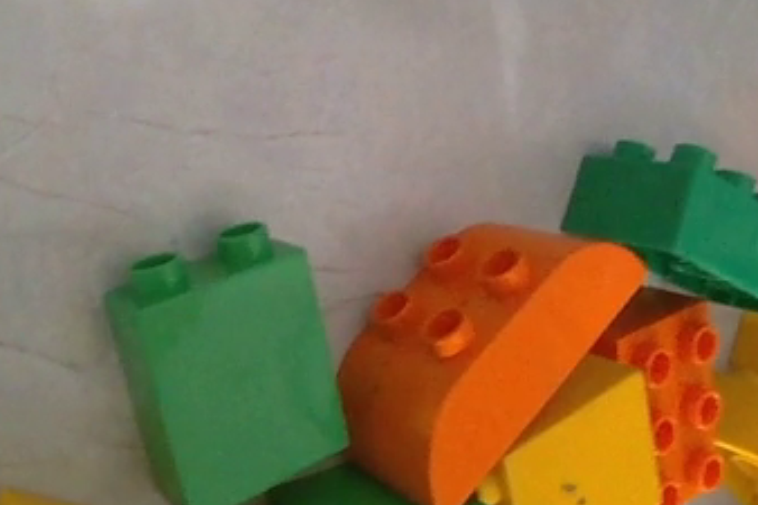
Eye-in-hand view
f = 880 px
Would the green brick at x=229, y=369 sit on the left once the photo is rotated through 180 degrees? Answer in JSON.

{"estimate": "no"}

Suppose the robot is aiming for the rounded orange brick at x=485, y=357 but is positioned above the green brick at x=229, y=369 by mistake. To fix this, should it move left or right? Answer in JSON.

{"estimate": "right"}

